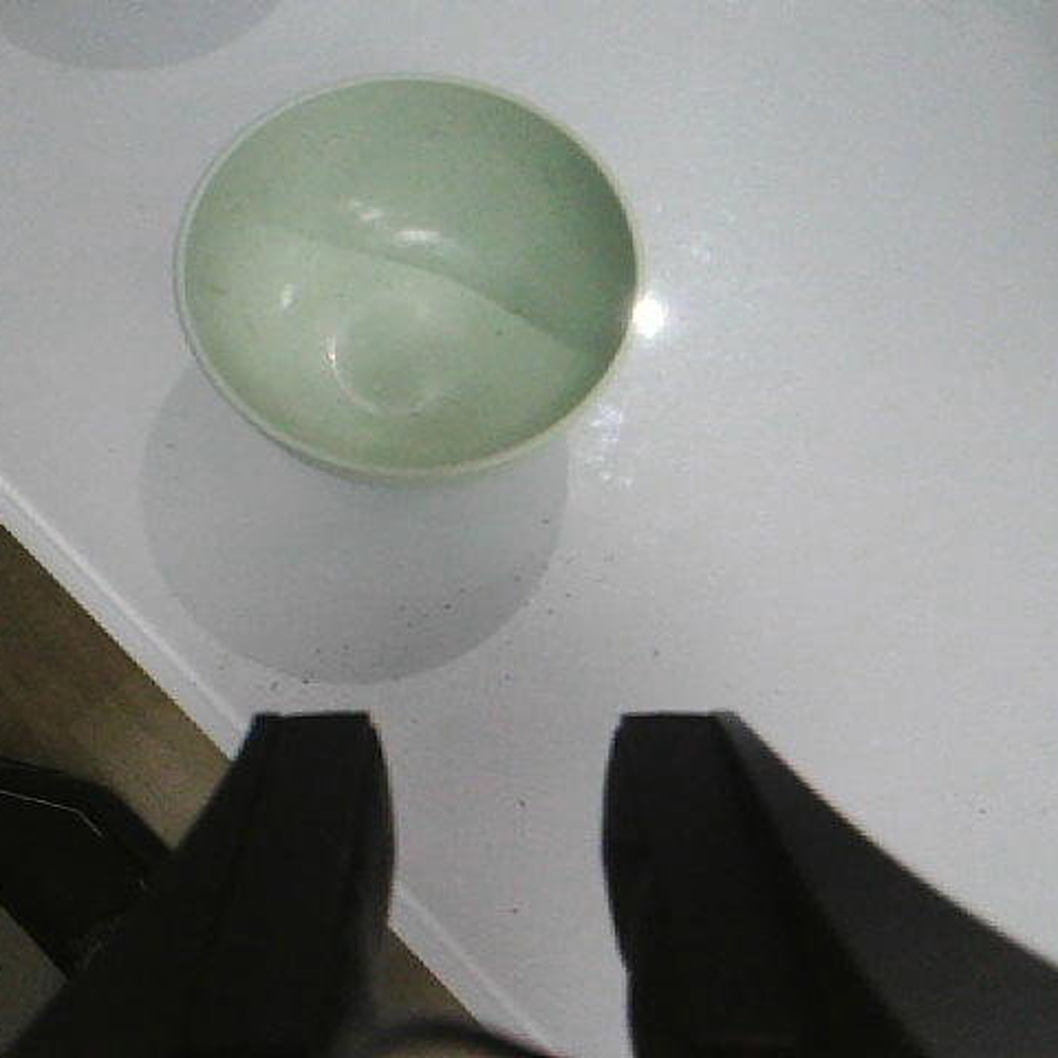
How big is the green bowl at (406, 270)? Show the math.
Real size ≈ 12.8 cm
Edge pixels: (177, 277), (635, 277)
Size in pixels = 635 - 177 = 458 px
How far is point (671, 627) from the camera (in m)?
0.338
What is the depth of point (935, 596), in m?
0.347
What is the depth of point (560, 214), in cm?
33.4
